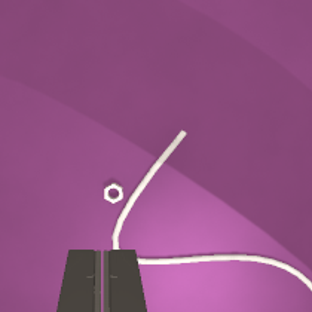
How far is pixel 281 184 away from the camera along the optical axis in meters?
0.276

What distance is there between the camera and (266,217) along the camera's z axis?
10.96 inches

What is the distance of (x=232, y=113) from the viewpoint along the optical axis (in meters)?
0.268

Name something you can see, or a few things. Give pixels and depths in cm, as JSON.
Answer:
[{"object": "nut", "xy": [109, 196], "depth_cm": 26.5}]

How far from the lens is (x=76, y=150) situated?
265 millimetres
